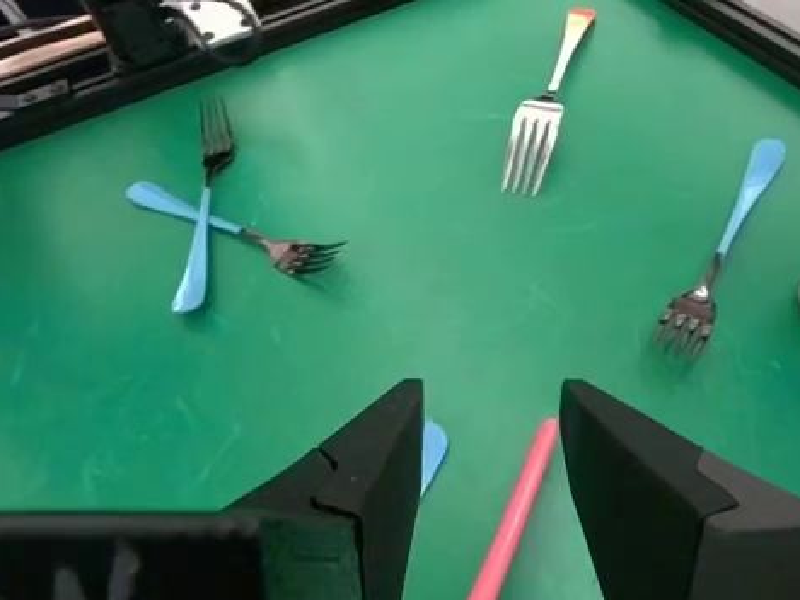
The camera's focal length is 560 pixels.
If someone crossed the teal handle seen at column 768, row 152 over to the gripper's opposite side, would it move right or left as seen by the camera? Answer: Left
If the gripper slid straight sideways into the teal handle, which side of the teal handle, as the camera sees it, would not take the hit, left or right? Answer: Right
